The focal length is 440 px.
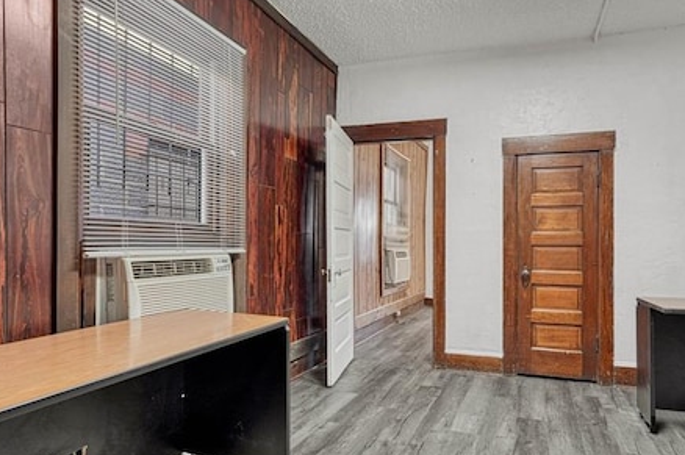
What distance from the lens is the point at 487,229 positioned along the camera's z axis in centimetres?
391

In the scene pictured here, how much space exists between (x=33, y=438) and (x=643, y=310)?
3192 millimetres

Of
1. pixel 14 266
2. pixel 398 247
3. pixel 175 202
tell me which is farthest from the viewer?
pixel 398 247

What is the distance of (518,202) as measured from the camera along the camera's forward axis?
3.79 metres

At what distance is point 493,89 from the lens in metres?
3.97

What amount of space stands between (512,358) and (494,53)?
9.13 feet

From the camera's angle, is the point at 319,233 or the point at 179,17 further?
the point at 319,233

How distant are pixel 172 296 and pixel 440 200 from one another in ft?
8.22

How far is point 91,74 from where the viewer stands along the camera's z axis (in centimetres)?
222

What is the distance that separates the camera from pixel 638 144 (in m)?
3.43

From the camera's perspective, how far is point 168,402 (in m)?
2.39

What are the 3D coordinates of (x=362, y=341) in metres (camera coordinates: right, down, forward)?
(0.26, 1.40, 5.26)

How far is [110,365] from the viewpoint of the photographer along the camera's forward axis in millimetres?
1473

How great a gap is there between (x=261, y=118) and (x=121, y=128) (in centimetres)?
123

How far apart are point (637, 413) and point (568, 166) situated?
2054mm

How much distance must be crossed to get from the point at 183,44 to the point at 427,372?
3.12 m

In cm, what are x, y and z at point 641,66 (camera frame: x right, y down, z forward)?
(252, -135, 346)

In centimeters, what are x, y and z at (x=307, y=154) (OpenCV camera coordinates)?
(-28, -65, 406)

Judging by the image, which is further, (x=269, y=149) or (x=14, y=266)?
(x=269, y=149)

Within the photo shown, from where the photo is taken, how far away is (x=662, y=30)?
3.42 metres

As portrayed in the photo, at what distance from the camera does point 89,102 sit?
221 cm

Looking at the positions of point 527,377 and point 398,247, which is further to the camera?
point 398,247

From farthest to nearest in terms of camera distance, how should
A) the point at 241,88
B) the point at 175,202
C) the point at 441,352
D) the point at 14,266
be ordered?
the point at 441,352 → the point at 241,88 → the point at 175,202 → the point at 14,266
